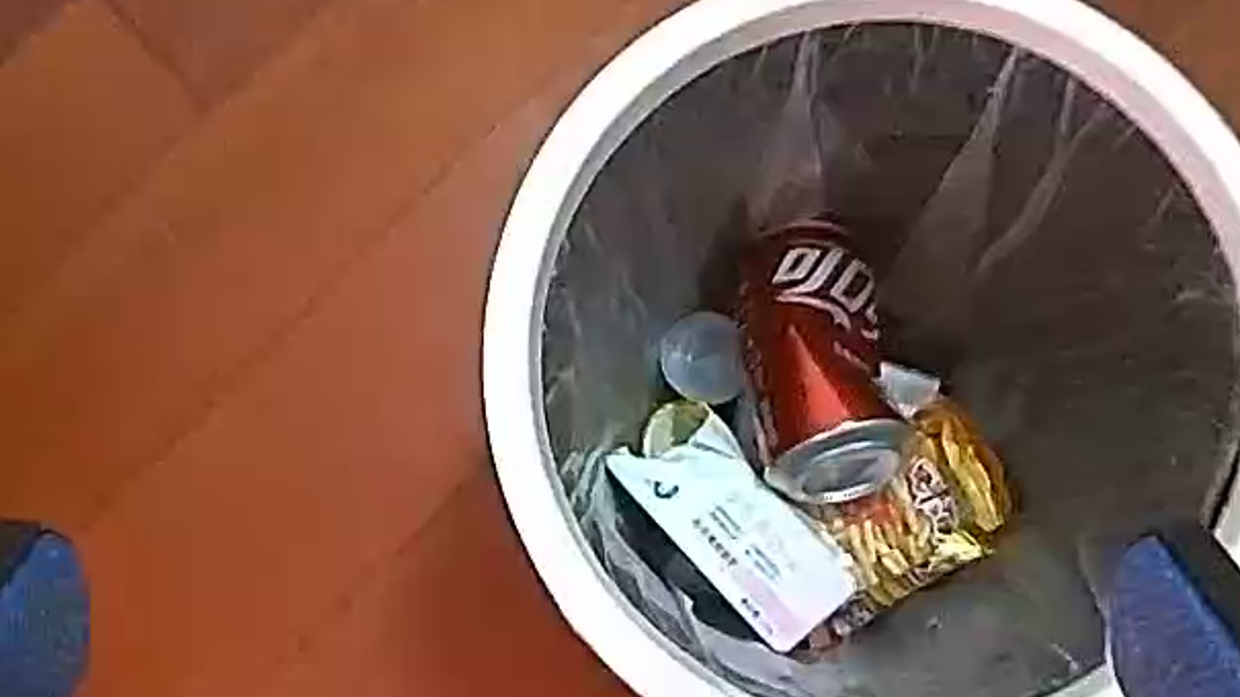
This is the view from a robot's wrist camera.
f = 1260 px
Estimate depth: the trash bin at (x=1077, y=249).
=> about 44.1 centimeters
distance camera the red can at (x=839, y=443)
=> about 47.8 centimeters
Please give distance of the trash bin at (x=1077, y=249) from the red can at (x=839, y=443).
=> about 11.9 centimeters
